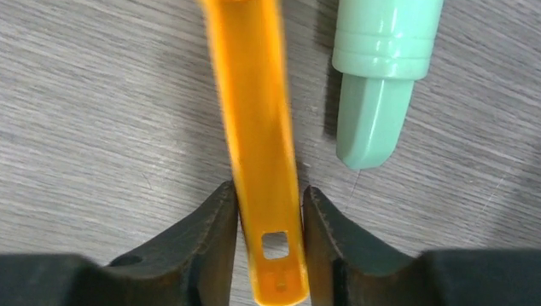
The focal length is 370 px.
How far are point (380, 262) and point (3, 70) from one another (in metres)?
0.137

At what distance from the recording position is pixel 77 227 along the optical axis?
0.152 meters

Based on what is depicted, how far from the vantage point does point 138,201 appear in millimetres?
151

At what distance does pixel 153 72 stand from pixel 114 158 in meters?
0.037

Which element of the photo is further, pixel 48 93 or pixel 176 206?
pixel 176 206

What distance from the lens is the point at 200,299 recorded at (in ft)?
0.225

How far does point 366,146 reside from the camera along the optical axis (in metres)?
0.127

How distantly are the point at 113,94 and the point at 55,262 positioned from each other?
0.113 m

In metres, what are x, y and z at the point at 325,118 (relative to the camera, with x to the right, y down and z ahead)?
(0.022, -0.014, 0.146)

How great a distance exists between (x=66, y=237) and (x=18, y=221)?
0.76 inches

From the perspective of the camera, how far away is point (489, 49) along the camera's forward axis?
143 mm

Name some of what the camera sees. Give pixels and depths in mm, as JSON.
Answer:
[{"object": "orange scoop", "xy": [257, 135], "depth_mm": 119}]

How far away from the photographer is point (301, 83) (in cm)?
14.1

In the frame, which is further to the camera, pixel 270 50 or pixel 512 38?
pixel 512 38

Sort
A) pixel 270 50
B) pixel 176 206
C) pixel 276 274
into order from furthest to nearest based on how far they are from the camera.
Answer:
pixel 176 206 → pixel 276 274 → pixel 270 50

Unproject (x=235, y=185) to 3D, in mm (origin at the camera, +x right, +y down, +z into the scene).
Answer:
(-12, 11, 126)

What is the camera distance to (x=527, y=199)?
0.169 meters

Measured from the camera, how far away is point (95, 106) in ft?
0.447
